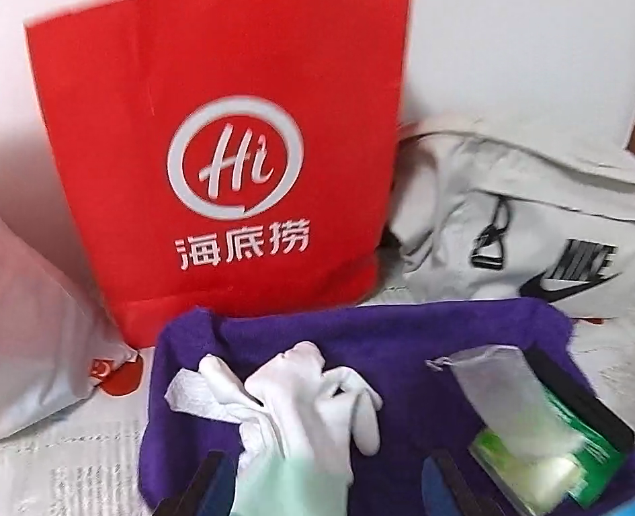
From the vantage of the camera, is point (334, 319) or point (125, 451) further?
point (334, 319)

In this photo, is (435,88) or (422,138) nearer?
(422,138)

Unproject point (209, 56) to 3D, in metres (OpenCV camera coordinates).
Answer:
(-0.060, -0.119, 0.212)

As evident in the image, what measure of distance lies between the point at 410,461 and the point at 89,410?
0.824 ft

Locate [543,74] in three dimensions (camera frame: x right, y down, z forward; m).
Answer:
(0.266, -0.242, 0.417)

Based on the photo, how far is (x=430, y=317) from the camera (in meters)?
0.337

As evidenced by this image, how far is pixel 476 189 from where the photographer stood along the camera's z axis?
1.073 ft

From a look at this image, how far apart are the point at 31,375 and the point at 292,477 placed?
0.198 metres

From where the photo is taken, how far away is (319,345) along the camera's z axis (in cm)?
32.3

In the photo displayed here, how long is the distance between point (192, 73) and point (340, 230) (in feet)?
0.527

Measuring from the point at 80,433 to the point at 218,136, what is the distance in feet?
0.775

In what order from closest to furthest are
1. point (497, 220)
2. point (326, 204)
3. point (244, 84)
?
1. point (244, 84)
2. point (326, 204)
3. point (497, 220)

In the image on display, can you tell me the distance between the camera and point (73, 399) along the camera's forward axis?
0.268m

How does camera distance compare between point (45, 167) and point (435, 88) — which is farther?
point (435, 88)

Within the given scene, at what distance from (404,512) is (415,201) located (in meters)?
0.252

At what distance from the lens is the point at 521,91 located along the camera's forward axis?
424 millimetres

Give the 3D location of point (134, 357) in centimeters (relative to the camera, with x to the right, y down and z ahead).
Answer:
(-15.7, 7.9, 32.2)

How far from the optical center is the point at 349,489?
9.34 inches

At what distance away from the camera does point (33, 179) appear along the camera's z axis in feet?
1.006

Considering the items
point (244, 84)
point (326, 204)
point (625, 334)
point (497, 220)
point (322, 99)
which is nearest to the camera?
point (244, 84)

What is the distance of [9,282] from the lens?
216 mm

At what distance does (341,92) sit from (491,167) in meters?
0.146

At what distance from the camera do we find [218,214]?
0.276 metres
